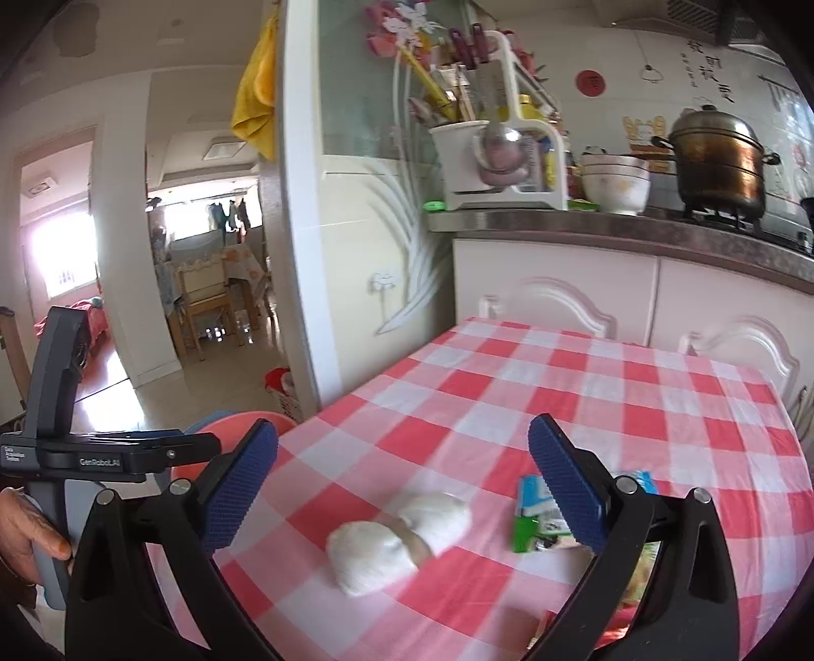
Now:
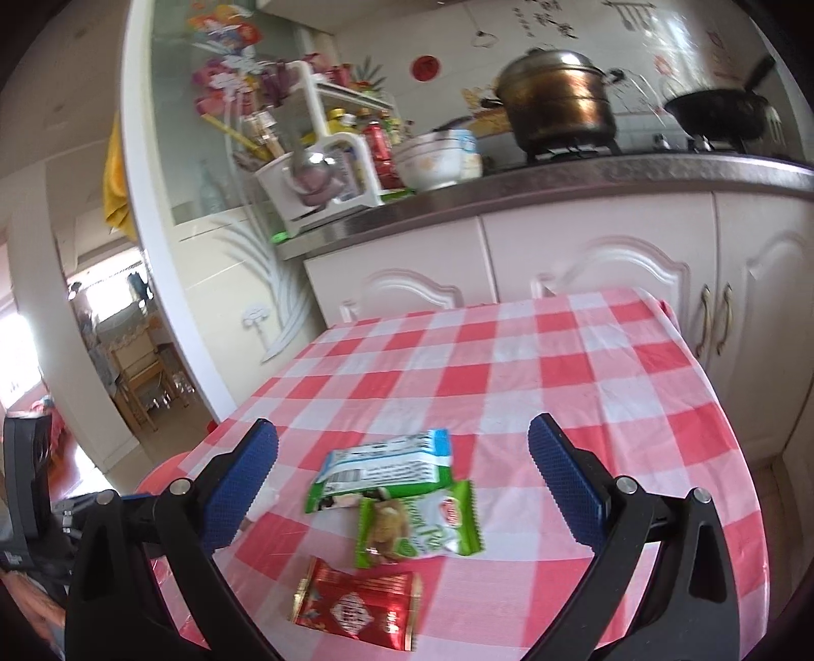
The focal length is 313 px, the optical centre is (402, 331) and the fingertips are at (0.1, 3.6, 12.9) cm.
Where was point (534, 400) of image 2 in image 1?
[707, 458]
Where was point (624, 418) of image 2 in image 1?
[765, 489]
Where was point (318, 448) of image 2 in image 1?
[503, 467]
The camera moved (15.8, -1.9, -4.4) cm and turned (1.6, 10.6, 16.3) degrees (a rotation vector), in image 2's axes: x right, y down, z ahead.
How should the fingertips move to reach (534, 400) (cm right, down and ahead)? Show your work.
Match in image 1: (707, 458)
Lens distortion: too large to triangulate
Depth by eye ≈ 26.3 cm
Right of the camera ≈ 12.0 cm
Down from the camera ≈ 6.3 cm
From the fingertips = (right, down, depth) - fingertips = (12.0, 6.3, 26.3) - (0.1, 3.6, 12.9) = (11.9, 2.7, 13.4) cm
Between the fingers? no
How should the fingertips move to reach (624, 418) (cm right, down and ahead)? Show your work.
Match in image 1: (765, 489)
Lens distortion: too large to triangulate
Depth by eye ≈ 19.9 cm
Right of the camera ≈ 18.0 cm
Down from the camera ≈ 7.0 cm
From the fingertips = (right, down, depth) - fingertips = (18.0, 7.0, 19.9) - (0.1, 3.6, 12.9) = (17.9, 3.4, 7.0) cm
Between the fingers? no
